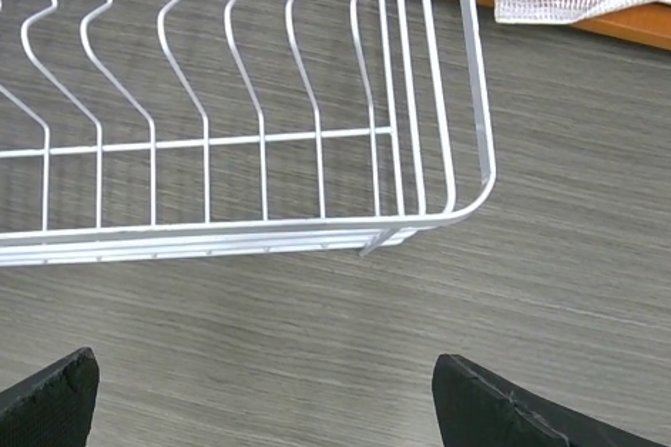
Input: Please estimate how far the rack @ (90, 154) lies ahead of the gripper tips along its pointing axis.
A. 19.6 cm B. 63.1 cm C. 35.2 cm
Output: A. 19.6 cm
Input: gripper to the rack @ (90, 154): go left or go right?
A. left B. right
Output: A. left
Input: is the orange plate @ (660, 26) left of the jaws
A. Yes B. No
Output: B. No
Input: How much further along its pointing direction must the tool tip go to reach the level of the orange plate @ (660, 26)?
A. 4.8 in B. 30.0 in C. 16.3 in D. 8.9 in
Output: D. 8.9 in
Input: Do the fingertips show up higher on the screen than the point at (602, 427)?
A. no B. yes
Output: B. yes
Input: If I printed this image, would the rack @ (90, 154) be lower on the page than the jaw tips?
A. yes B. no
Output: B. no
